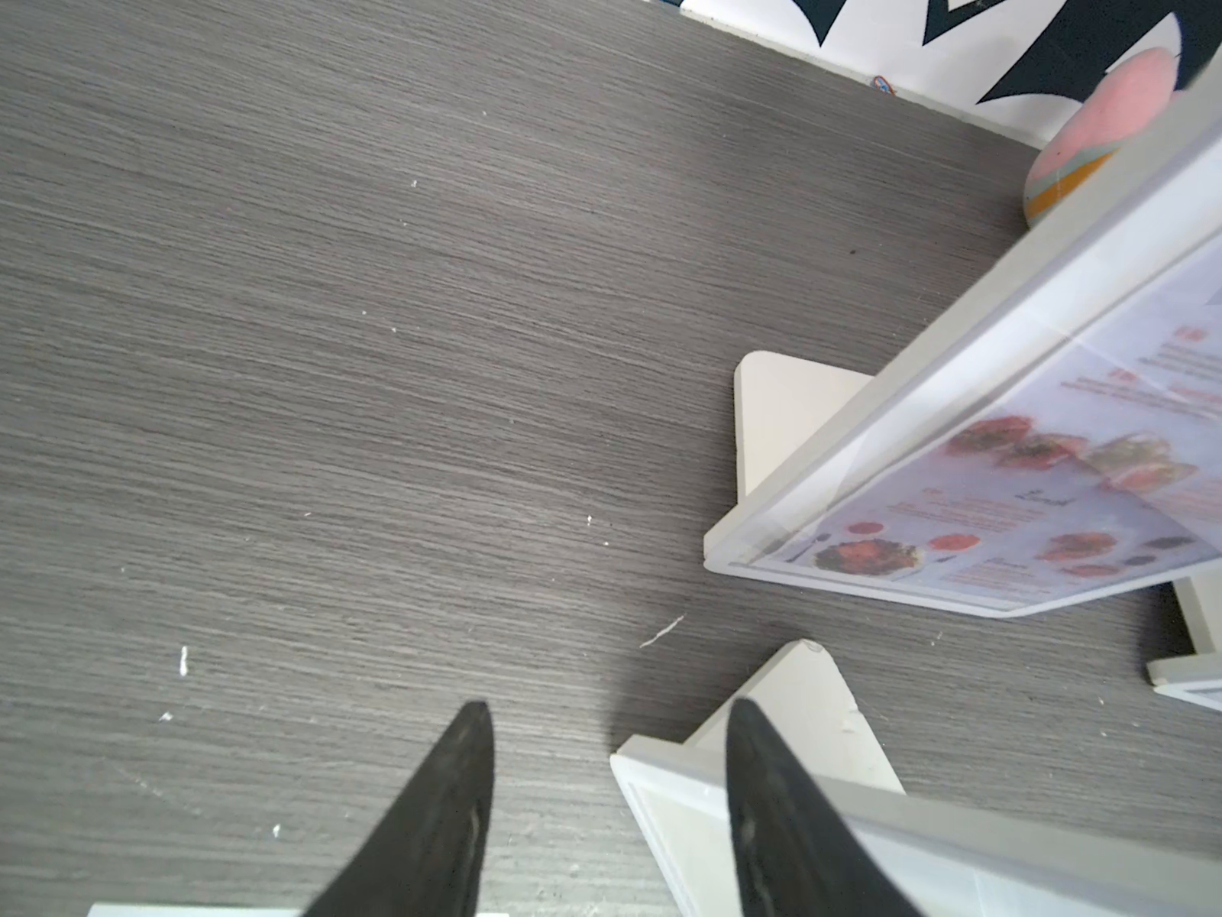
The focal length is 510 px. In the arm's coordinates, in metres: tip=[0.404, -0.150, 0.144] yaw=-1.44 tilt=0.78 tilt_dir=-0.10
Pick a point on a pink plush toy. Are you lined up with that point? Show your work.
Pink plush toy: at (1129, 100)
Going straight down, the gripper lands at: (537, 660)
Error right in the picture ~ 0.291 m
Error up in the picture ~ 0.252 m
Picture right, in the arm's axes = (cos(yaw), sin(yaw)) = (cos(-1.44), sin(-1.44)) = (0.130, -0.991)
Picture up, in the arm's axes = (-sin(yaw), cos(yaw)) = (0.991, 0.130)
Move = error right * picture right + error up * picture up = 0.291 * (0.130, -0.991) + 0.252 * (0.991, 0.130) = (0.288, -0.256) m
Target = tip + move = (0.404, -0.150) + (0.288, -0.256) = (0.692, -0.406) m
Distance to move = sqrt(0.288**2 + (-0.256)**2) = 0.385 m
Lined up (within 0.02 m)? 0.385 >= 0.02, so no
